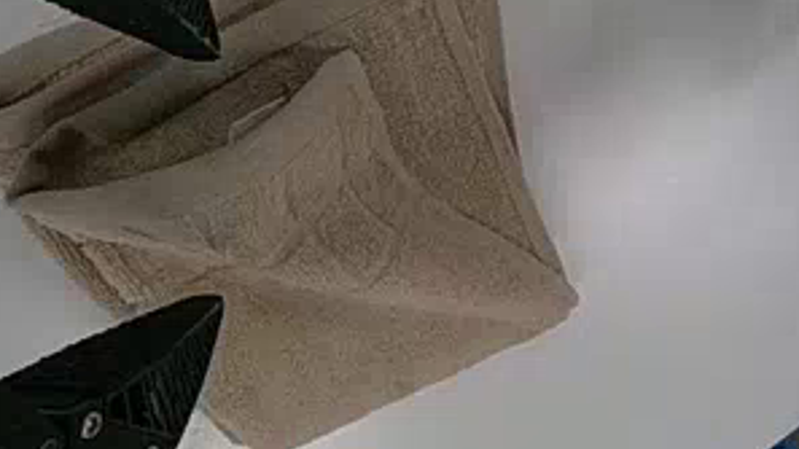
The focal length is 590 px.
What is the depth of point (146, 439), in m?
0.14
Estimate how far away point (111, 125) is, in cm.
22.0
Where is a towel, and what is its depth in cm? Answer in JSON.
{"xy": [289, 178], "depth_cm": 23.0}
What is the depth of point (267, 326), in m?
0.26
